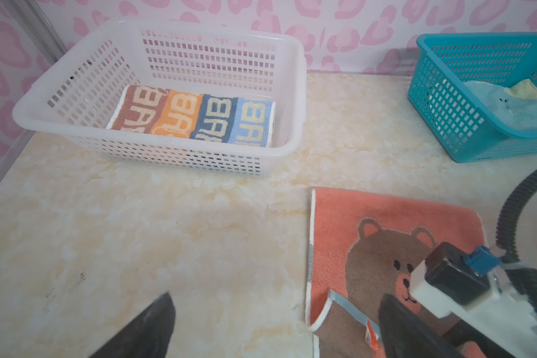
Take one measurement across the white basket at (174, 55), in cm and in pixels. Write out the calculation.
Physical span ~ 35.4 cm
Edges: (42, 76), (305, 110)
Span in the image = sqrt((305 - 42)**2 + (110 - 76)**2) = 265 px
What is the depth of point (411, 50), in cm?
51.6
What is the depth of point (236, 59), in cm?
40.0
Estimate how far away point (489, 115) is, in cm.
30.1
